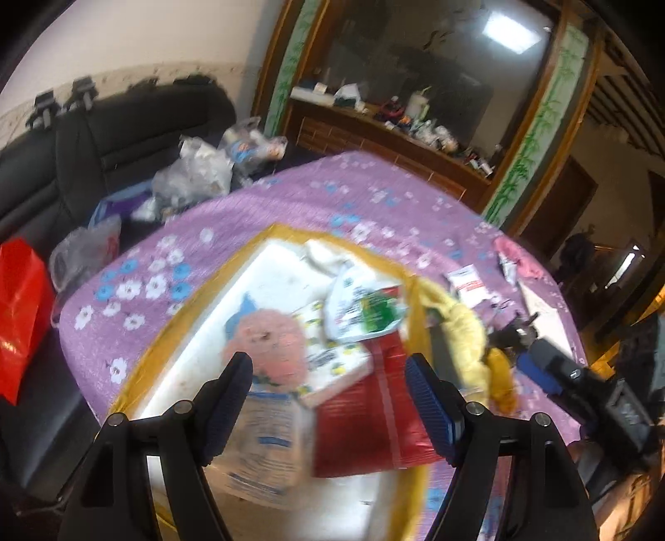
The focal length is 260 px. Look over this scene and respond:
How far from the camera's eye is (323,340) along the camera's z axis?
0.18 metres

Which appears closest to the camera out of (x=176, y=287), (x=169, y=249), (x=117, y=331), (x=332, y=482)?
(x=332, y=482)

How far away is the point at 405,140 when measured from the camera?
1099 mm

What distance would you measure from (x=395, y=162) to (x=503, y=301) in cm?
104.8

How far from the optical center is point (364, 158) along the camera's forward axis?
2.362 ft

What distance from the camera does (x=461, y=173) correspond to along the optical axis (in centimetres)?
110.0

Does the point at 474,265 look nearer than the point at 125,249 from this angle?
Yes

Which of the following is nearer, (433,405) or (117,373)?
(433,405)

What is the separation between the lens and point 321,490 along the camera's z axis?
5.29 inches

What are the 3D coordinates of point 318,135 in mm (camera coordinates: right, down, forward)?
(-58, -861, 1262)

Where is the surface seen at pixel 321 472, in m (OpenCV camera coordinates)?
(-0.005, 0.121, 0.135)

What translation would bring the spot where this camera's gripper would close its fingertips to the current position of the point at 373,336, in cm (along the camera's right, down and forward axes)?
(3.1, -0.1, 4.1)

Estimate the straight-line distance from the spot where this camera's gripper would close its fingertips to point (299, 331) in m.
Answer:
0.03

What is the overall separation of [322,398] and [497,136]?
157.0 cm

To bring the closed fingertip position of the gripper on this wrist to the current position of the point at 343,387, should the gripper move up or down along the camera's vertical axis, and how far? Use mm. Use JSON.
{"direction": "down", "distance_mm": 34}

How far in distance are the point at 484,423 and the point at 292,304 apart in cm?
21.4

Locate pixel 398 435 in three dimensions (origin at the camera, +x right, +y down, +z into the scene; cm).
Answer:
(4.4, 9.3, 13.7)

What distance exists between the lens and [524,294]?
18.31 inches

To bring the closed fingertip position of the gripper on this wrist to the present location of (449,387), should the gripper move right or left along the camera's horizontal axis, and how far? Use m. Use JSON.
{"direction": "right", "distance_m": 0.046}

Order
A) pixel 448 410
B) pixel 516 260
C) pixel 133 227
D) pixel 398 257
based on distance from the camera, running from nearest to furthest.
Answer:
pixel 448 410 → pixel 398 257 → pixel 516 260 → pixel 133 227

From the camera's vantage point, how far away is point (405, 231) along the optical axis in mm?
460

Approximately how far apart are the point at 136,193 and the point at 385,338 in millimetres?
1022

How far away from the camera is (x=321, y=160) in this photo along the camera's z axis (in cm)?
58.3

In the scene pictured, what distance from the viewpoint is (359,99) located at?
3.612 ft

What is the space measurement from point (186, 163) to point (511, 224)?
1666 mm

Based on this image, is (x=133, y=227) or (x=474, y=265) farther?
(x=133, y=227)

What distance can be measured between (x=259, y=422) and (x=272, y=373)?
0.104 ft
